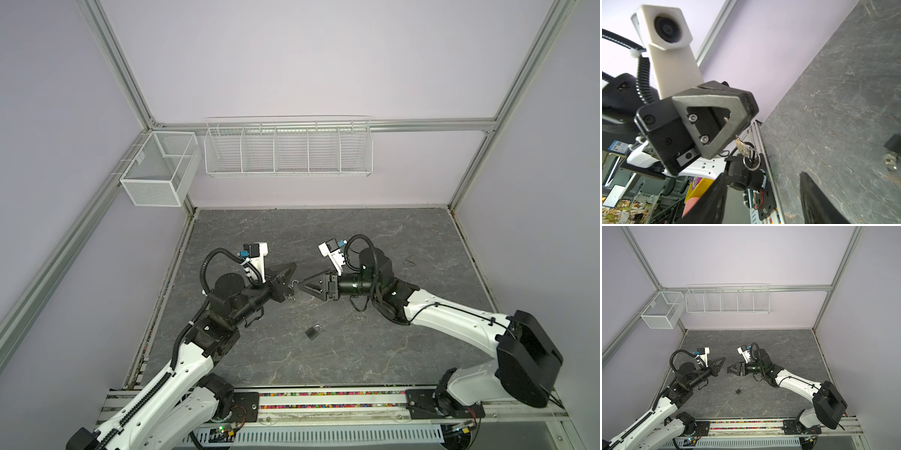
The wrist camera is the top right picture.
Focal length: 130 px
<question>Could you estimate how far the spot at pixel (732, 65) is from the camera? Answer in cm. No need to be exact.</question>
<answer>57 centimetres.</answer>
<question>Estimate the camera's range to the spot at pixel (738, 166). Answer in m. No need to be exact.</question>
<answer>0.39 metres.</answer>
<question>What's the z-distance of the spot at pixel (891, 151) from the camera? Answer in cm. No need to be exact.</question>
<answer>21 centimetres.</answer>
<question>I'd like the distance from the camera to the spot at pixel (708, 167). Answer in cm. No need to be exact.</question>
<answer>39 centimetres.</answer>
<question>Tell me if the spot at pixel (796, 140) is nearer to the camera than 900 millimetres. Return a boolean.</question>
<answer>True</answer>
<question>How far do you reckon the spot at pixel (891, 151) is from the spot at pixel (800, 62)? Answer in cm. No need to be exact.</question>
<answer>48 centimetres.</answer>
